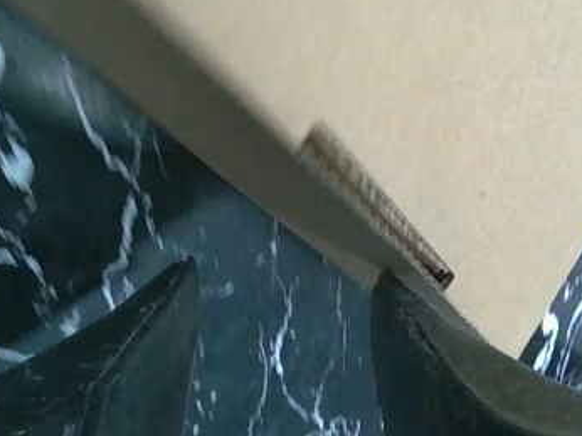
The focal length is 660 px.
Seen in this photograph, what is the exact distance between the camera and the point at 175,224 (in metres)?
0.16

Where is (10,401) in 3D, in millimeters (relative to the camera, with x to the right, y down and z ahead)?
(-31, 21, 74)

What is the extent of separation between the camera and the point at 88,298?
151 millimetres

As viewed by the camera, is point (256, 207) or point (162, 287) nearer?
point (162, 287)

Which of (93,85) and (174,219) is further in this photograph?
(174,219)

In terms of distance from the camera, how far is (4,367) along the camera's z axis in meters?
0.14

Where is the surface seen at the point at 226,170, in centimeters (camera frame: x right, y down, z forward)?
(-1.5, -1.1, 15.8)

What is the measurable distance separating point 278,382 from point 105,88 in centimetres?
11.9

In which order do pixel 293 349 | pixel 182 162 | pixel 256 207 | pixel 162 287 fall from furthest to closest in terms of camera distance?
pixel 293 349 → pixel 256 207 → pixel 182 162 → pixel 162 287

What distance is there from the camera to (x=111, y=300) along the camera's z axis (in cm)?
15.6

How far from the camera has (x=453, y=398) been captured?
0.08m

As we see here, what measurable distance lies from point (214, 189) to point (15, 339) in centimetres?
5.7

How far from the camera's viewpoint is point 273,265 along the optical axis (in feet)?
0.63

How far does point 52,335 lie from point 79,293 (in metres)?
0.01

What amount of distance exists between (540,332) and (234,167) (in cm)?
28.1

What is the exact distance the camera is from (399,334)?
0.361 feet

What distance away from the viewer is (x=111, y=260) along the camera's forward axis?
0.498ft

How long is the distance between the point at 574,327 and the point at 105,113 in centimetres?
36.5

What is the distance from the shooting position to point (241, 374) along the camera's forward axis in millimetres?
201

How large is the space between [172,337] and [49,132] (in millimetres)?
47

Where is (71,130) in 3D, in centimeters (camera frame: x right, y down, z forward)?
(-4.4, -1.8, 13.3)

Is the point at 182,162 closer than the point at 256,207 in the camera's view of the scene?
Yes

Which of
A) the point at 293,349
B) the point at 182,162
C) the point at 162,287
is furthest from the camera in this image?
the point at 293,349
